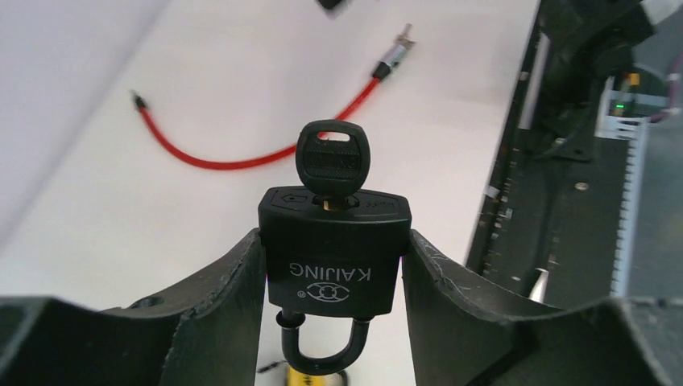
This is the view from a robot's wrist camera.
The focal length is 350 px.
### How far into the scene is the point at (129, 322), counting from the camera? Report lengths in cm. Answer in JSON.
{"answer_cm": 4.5}

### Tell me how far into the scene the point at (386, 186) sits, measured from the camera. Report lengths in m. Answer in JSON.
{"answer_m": 0.448}

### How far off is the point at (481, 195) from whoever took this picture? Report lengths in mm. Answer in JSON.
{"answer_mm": 416}

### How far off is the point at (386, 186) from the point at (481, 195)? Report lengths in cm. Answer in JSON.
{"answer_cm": 11.6}

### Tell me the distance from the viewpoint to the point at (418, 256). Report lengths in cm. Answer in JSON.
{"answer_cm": 11.2}

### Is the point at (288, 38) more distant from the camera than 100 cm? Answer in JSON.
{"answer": false}

